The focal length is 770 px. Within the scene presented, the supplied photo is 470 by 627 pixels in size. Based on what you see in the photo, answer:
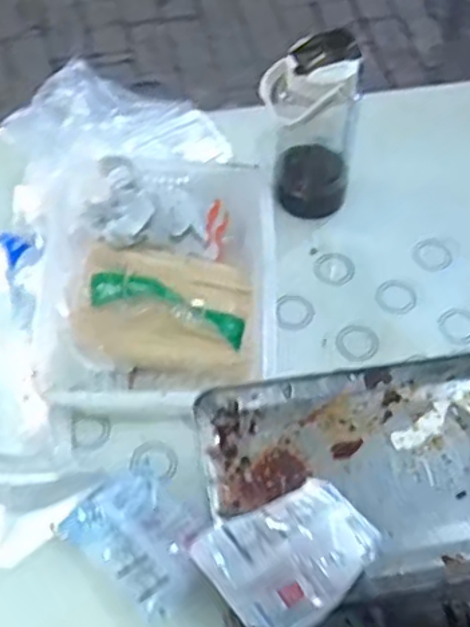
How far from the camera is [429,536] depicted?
70.2 cm

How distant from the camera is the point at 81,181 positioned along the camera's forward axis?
39.25 inches

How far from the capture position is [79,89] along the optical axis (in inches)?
43.77

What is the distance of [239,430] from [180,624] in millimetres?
207

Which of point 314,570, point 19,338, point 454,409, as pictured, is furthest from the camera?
point 19,338

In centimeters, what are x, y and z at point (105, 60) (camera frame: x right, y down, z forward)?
(-41.0, -79.0, 265.1)

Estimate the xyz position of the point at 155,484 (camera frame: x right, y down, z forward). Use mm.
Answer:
(-87, 188, 836)

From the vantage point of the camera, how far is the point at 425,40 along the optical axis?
266.9 cm

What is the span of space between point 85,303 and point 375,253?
17.10 inches

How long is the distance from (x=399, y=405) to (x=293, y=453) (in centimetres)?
12.8

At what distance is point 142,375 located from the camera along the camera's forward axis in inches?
36.56

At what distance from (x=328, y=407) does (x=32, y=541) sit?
345 millimetres

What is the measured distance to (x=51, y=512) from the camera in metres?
0.824

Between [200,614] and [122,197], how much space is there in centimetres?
50.1

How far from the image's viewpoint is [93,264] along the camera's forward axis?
93.5 centimetres

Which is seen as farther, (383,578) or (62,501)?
(62,501)

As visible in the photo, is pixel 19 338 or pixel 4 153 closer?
pixel 19 338

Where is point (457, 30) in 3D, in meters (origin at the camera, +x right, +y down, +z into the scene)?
(0.735, -0.917, 2.680)

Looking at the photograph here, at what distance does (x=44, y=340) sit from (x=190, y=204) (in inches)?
10.58

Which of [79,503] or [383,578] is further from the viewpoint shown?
[79,503]

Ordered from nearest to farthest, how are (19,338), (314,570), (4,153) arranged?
(314,570) → (19,338) → (4,153)

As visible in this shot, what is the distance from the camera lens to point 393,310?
1.034 m

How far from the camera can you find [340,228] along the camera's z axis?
112.8 centimetres
